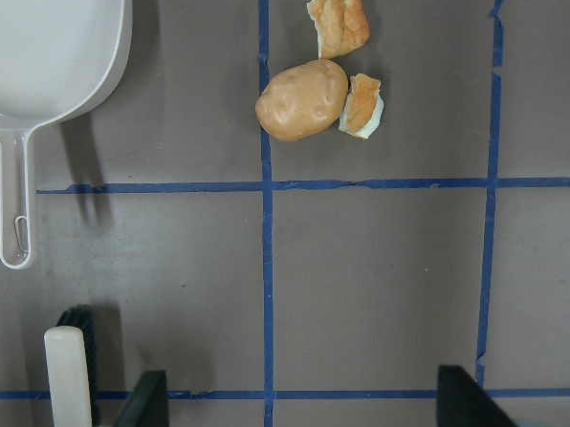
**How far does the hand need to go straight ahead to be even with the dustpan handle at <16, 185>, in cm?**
~25.1 cm

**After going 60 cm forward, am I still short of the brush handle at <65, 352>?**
No

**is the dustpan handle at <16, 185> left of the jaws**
Yes

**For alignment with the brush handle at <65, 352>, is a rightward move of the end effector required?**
No

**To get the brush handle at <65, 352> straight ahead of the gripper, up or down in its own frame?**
Down

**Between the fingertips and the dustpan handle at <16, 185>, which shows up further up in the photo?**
The dustpan handle at <16, 185>

